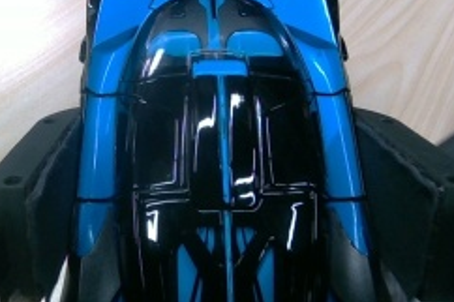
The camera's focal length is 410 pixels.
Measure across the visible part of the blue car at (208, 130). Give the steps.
Actual size ≈ 5.6 cm
Edge pixels: (83, 130), (353, 130)
Apparent size = 353 - 83 = 270 px
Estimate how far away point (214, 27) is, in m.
0.089
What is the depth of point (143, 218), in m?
0.078
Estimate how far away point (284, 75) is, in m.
0.084
